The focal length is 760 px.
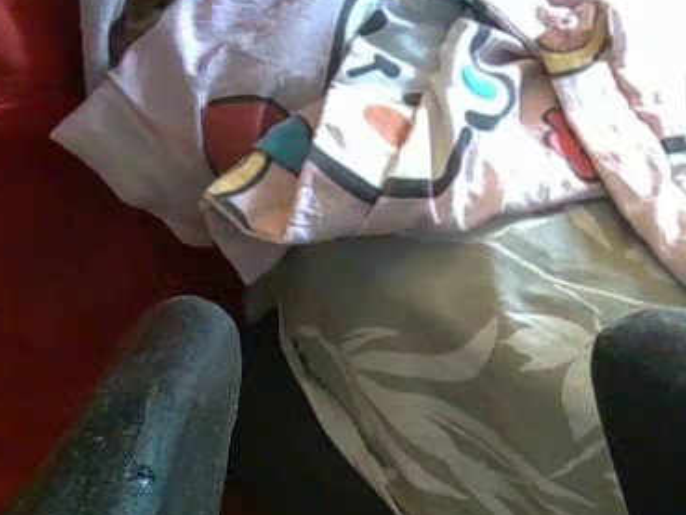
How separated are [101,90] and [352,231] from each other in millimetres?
179

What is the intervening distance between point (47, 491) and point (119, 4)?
47.1 cm

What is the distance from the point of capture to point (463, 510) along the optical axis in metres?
0.492

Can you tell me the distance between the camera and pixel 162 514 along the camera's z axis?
63mm

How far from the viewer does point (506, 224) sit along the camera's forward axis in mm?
446

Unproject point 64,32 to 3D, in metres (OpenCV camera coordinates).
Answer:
(-0.176, -0.141, 0.488)

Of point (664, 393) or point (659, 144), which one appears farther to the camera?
point (659, 144)

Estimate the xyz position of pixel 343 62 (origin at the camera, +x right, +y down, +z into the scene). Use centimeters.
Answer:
(0.0, -11.8, 46.8)

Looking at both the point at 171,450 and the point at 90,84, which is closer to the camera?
the point at 171,450

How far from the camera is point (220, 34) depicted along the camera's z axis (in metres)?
0.483

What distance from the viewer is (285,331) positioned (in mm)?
596

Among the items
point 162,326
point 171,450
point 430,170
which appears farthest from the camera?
point 430,170

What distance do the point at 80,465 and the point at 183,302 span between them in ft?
0.121

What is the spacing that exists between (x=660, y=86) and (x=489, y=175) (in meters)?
0.147

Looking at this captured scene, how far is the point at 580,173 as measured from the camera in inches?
17.96

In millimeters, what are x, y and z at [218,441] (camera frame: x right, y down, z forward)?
(-15, 22, 88)

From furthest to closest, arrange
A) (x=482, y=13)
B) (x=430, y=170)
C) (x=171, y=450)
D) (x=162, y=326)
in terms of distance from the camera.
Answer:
(x=482, y=13) → (x=430, y=170) → (x=162, y=326) → (x=171, y=450)

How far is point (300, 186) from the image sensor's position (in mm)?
414

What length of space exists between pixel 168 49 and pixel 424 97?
16.0 centimetres

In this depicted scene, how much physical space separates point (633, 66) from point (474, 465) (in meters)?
0.280

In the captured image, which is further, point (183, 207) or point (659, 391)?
point (183, 207)

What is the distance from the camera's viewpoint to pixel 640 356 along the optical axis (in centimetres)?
9.2

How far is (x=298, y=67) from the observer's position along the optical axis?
1.560 ft
